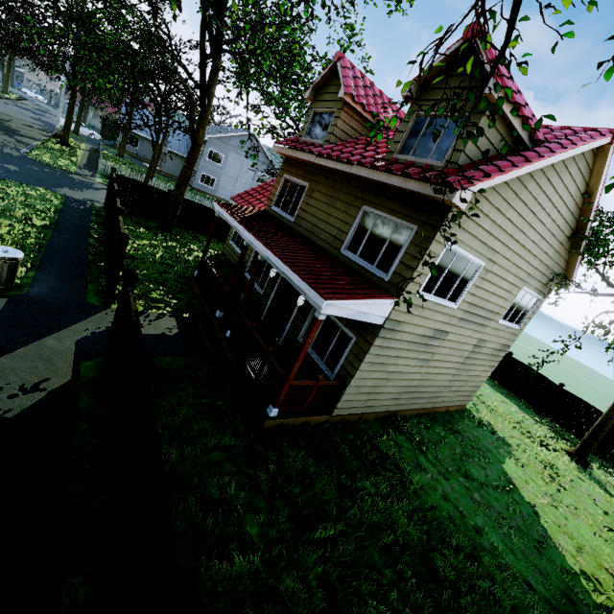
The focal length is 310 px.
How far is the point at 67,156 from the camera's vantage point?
24.9 meters

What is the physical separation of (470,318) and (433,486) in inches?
188

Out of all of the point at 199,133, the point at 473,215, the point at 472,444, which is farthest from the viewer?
the point at 199,133

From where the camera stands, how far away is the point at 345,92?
934 centimetres

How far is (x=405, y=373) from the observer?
8.93 m

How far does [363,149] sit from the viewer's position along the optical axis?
354 inches

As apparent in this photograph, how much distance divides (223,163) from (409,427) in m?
39.4

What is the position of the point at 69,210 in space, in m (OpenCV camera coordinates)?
(-11.38, -4.62, 14.71)

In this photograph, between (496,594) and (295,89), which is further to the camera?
(295,89)

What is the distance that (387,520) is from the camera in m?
6.20

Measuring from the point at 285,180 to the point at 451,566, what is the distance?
1214 cm

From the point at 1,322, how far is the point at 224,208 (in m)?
6.76

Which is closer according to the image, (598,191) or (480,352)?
(598,191)

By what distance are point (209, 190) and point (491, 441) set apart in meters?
40.1

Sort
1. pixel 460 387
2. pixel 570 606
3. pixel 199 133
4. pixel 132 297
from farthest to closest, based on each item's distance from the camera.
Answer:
pixel 199 133 → pixel 460 387 → pixel 570 606 → pixel 132 297

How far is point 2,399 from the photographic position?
17.1ft

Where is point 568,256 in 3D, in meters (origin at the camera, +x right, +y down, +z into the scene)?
(8.95, -1.72, 10.51)

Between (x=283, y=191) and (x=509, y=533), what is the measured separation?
12.4m

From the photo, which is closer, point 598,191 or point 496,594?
point 496,594

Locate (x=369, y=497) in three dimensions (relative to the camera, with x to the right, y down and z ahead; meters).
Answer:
(1.32, 3.99, 6.43)

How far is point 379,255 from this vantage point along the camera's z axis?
25.2ft

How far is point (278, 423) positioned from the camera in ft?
23.4

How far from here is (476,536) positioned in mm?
6855
